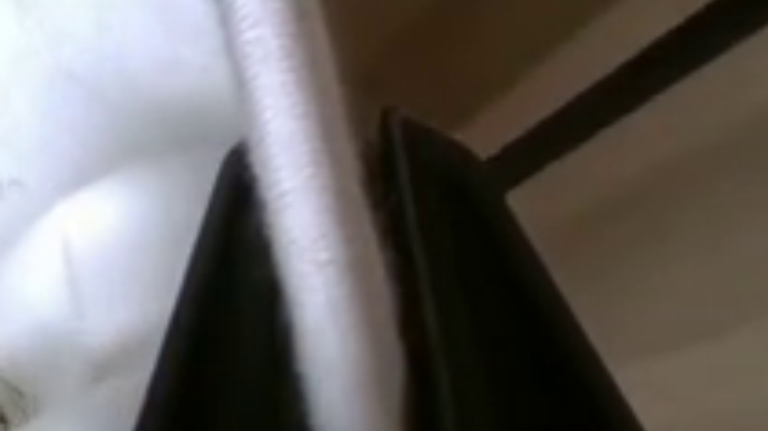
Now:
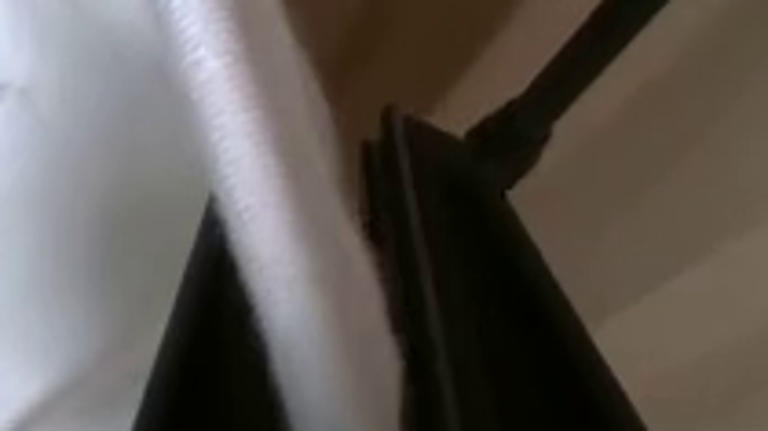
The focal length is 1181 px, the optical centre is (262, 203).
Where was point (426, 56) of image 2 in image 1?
[433, 95]
